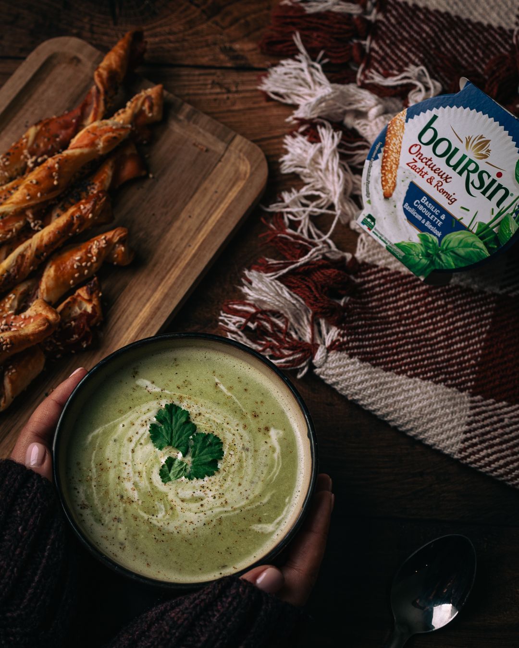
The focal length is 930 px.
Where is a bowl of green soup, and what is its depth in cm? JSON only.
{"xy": [185, 459], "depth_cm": 54.2}
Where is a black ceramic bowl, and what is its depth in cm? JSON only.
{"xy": [132, 356], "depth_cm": 56.3}
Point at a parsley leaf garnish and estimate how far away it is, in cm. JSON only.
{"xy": [185, 444], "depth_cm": 54.3}
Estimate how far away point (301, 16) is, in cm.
68.2
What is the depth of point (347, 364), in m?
0.644
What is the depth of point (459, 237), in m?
0.611
